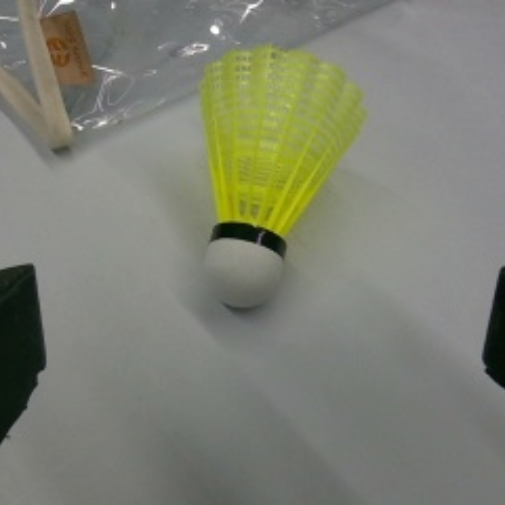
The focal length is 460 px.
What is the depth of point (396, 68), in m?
0.248
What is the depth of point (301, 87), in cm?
14.8
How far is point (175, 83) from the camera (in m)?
0.232
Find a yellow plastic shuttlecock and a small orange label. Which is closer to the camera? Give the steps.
Yellow plastic shuttlecock: pixel (283, 108), depth ≈ 14.9 cm
Small orange label: pixel (62, 32), depth ≈ 20.0 cm
Depths: 14.9 < 20.0
Answer: yellow plastic shuttlecock
